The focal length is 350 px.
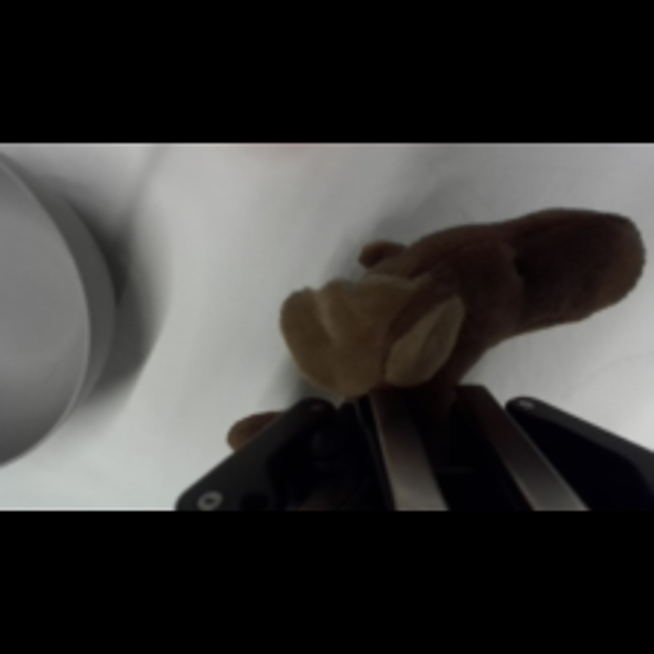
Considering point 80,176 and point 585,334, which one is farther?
point 585,334

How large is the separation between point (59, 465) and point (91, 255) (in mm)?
164

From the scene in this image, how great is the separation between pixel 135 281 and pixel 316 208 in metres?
0.119

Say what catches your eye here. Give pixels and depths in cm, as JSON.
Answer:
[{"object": "grey bowl", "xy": [51, 337], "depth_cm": 22.1}, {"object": "deer", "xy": [497, 278], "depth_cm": 11.7}]

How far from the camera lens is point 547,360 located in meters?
0.230

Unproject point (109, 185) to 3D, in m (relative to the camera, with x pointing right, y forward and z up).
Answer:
(-0.126, 0.204, 0.085)

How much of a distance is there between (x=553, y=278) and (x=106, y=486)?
11.65 inches

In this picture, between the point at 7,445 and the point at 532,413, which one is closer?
the point at 532,413

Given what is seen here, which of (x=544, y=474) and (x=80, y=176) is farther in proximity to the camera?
(x=80, y=176)

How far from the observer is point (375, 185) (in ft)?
0.672

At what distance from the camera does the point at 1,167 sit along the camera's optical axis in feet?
0.474

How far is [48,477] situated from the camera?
248 mm

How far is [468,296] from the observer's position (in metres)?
0.116

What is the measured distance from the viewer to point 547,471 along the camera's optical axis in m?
0.077

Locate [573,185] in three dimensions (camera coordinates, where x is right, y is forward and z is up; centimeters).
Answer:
(14.3, 20.6, 8.5)

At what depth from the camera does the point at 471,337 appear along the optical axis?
0.389 feet

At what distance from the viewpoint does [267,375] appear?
0.231 metres

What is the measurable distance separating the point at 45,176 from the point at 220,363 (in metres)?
0.146
